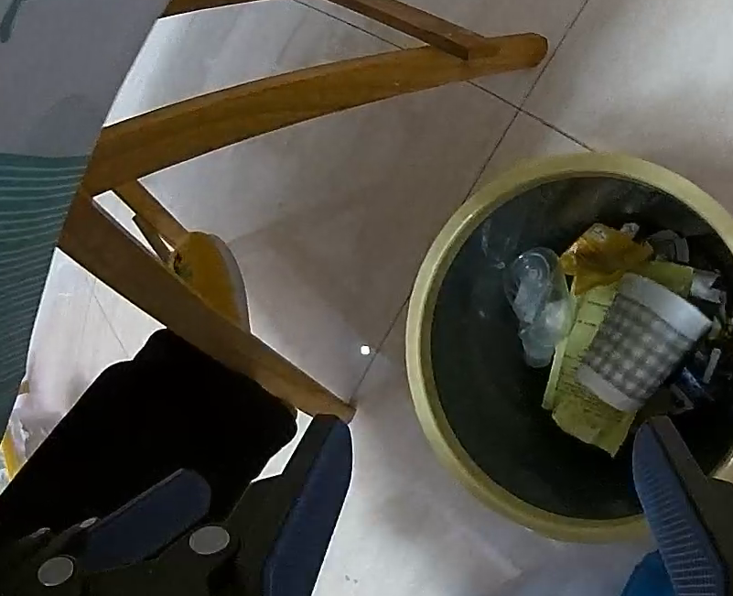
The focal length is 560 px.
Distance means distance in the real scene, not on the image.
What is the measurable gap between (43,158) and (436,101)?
631mm

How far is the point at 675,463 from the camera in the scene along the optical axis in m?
0.086

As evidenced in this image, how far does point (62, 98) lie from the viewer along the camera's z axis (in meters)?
0.171

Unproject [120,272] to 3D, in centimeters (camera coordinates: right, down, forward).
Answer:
(-18.3, -1.7, 38.1)

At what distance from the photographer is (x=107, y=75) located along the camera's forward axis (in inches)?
7.21

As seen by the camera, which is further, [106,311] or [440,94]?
[106,311]

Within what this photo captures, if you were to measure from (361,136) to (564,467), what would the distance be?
577 millimetres

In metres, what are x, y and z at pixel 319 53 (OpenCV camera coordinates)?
(-0.093, -0.409, 0.880)

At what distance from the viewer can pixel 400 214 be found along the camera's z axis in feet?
2.507

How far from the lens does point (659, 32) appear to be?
0.534 metres

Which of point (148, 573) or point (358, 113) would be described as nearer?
point (148, 573)

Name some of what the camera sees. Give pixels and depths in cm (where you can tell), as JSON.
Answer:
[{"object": "grey checked paper cup", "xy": [637, 345], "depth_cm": 35.5}, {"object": "yellow-green wrapper", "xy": [582, 395]}, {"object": "crumpled clear plastic bottle", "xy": [541, 304]}]

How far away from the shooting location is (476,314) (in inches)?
18.11

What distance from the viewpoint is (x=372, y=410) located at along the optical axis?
78.8 centimetres

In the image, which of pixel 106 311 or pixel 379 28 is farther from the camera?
pixel 106 311

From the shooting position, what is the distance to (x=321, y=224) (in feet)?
2.809

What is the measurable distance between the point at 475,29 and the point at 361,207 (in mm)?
302

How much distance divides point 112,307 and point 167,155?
1.126m
